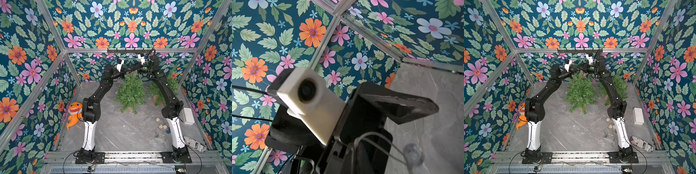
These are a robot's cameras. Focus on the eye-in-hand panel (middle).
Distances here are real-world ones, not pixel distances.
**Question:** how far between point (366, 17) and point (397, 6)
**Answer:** 18.9 cm

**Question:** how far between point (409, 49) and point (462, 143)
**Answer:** 34.5 cm

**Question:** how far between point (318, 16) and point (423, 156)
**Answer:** 62.7 cm

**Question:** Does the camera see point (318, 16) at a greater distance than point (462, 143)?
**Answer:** Yes

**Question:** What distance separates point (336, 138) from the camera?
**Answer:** 14.4 cm

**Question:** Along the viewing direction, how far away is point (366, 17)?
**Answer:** 50.3 cm

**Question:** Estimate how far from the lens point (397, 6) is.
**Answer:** 33.0 cm

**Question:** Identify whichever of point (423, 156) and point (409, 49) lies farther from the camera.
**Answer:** Point (409, 49)

